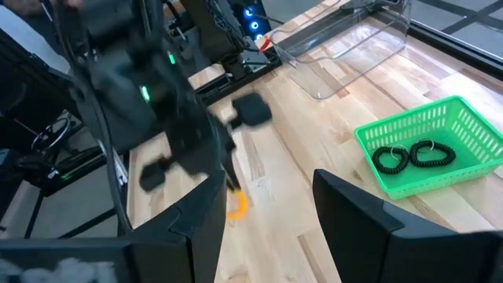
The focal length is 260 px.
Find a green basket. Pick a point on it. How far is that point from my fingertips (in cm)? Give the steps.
Where the fingertips would meet: at (275, 184), depth ≈ 10.9 cm
Green basket: at (446, 122), depth ≈ 38.6 cm
Forward = object depth − fingertip depth = 38.6 − 10.9 = 27.7 cm
Right of the fingertips ≈ 28.8 cm
Down from the fingertips ≈ -4.7 cm
Straight-line distance = √(forward² + right² + down²) = √(27.7² + 28.8² + (-4.7)²) = 40.2 cm
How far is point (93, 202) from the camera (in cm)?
201.3
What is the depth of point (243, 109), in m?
0.331
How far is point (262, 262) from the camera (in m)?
0.381
